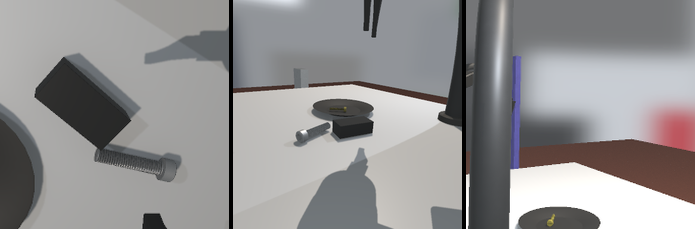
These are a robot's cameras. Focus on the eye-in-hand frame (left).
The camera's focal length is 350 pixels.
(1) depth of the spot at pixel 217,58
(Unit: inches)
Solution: It's 14 in away.
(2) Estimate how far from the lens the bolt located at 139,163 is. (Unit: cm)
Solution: It's 37 cm away.
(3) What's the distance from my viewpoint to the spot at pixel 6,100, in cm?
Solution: I'd estimate 34 cm.
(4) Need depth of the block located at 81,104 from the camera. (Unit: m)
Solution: Roughly 0.32 m.
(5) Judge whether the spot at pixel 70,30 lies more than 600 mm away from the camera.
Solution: No
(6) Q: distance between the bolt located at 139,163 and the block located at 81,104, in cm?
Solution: That's roughly 9 cm.
